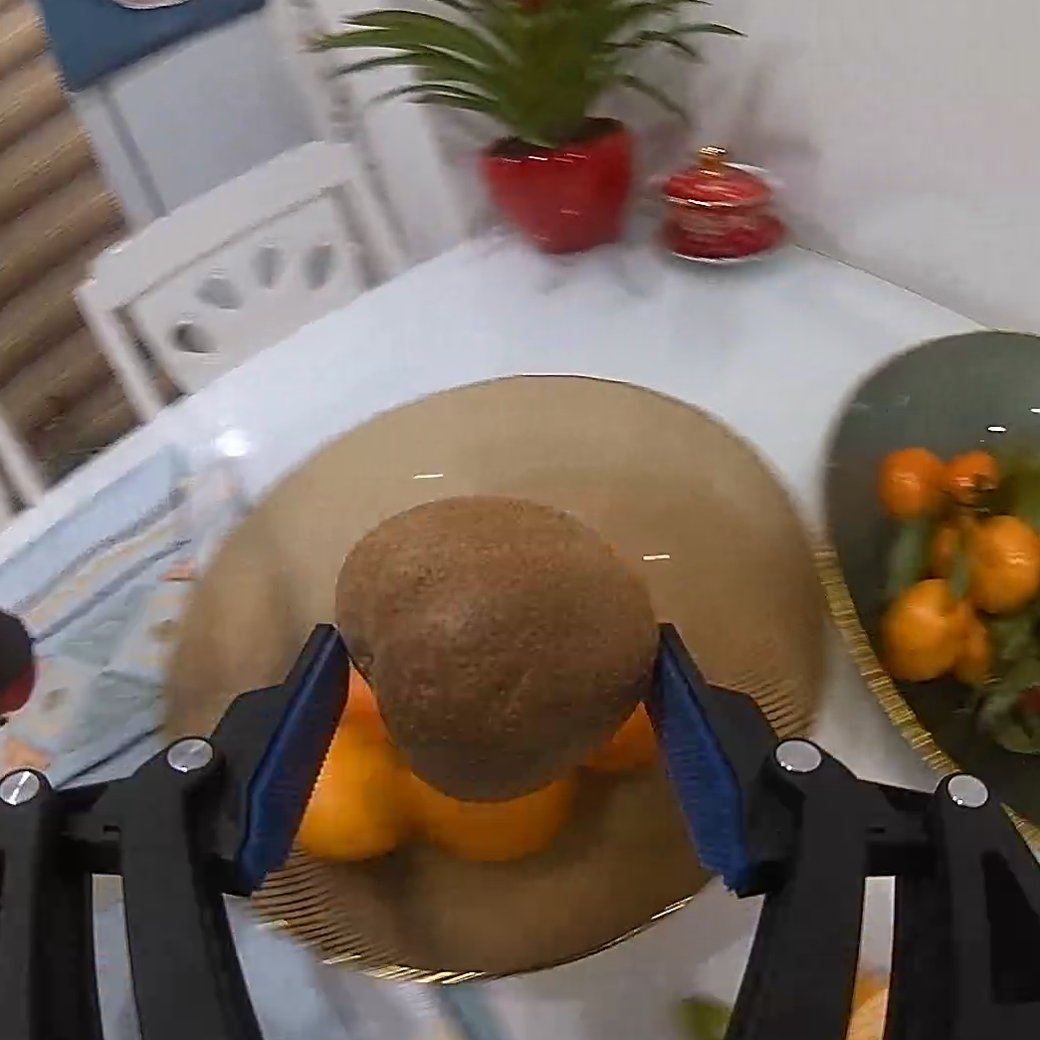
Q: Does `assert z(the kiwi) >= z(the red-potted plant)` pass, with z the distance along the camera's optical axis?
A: No
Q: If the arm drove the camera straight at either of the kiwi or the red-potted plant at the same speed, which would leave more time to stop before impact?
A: The red-potted plant
